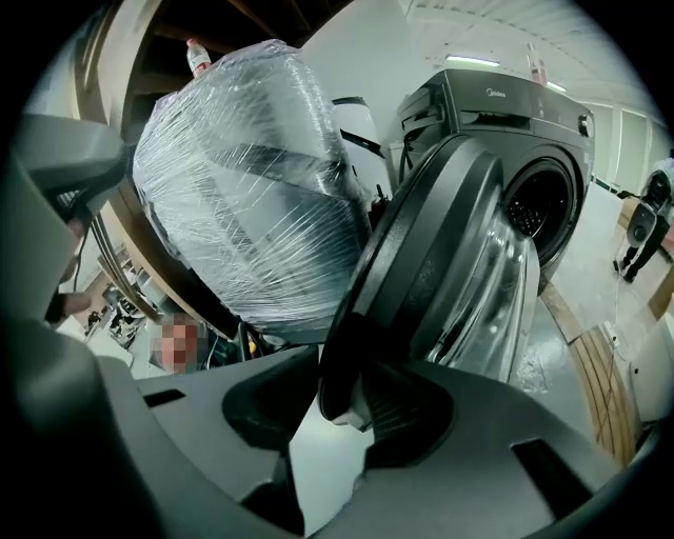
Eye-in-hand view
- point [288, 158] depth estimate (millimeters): 294
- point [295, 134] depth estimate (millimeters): 277
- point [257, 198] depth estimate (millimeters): 322
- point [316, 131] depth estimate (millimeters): 297
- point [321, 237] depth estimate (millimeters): 395
